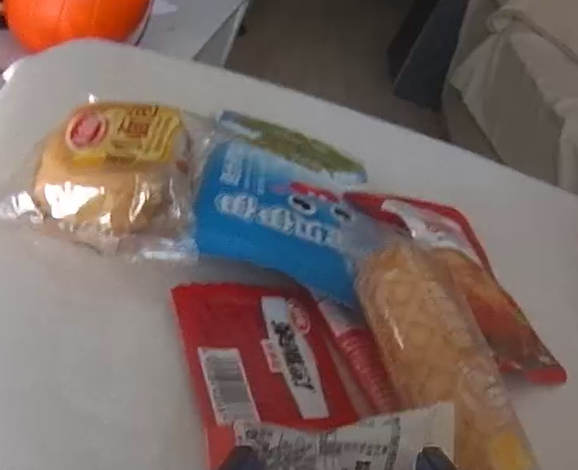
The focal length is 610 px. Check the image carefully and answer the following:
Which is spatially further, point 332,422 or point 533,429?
point 533,429

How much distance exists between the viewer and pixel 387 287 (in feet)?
0.766

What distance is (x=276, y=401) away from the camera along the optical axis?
205mm

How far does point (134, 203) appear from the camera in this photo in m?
0.228

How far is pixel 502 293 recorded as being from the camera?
0.925 feet

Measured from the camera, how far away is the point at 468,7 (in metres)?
1.787

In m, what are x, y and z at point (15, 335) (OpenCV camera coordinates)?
(-0.095, 0.032, 0.193)

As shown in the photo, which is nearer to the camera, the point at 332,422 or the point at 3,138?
the point at 332,422

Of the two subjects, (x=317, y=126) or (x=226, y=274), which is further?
(x=317, y=126)

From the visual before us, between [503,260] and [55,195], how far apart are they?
25.8 cm

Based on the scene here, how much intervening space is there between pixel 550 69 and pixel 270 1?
1.372 m

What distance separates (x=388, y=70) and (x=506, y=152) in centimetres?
102.0

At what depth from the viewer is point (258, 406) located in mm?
200

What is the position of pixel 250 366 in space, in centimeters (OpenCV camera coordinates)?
(-1.4, 4.6, 21.2)

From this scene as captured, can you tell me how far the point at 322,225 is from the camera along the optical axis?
0.271 meters

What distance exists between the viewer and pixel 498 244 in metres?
0.366

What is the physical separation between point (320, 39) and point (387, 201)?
2049 millimetres

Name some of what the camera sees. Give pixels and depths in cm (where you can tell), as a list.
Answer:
- long biscuit roll (434, 348)
- bun (114, 169): 22.9 cm
- blue pack (276, 222): 25.9 cm
- red pack (264, 364): 21.5 cm
- white table (25, 348): 19.1 cm
